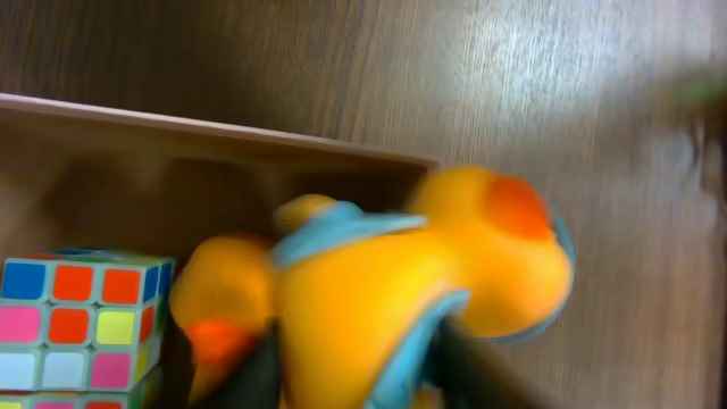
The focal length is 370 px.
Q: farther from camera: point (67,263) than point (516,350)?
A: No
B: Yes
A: A
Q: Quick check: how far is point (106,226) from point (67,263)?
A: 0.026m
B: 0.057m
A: B
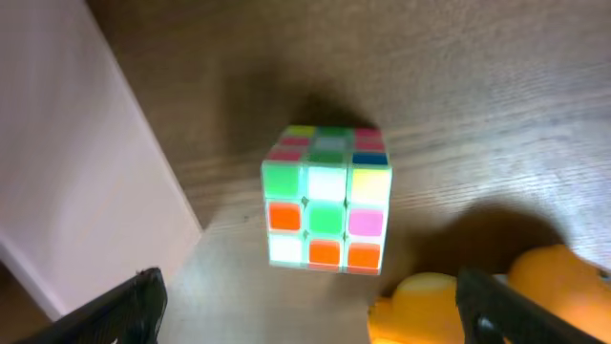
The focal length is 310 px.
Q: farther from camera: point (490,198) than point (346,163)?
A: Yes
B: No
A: A
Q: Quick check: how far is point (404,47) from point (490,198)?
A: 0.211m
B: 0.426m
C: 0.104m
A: C
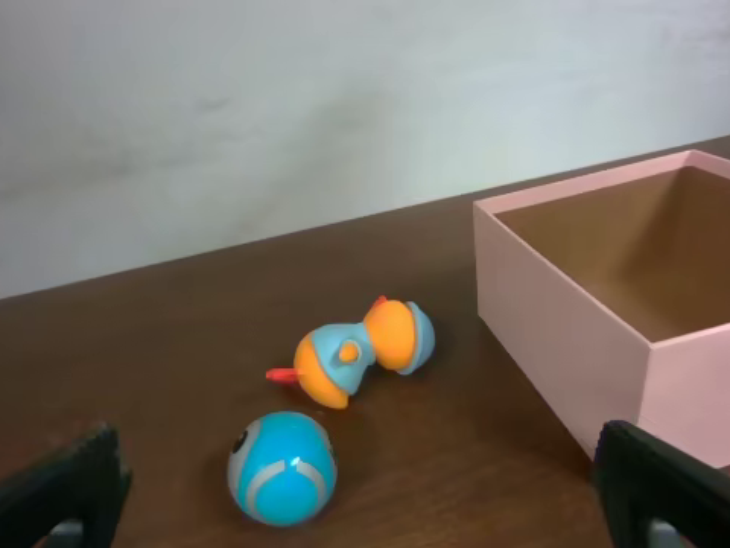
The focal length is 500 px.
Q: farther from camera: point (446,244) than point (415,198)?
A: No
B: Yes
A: A
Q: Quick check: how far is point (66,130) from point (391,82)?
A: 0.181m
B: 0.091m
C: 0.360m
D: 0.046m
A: C
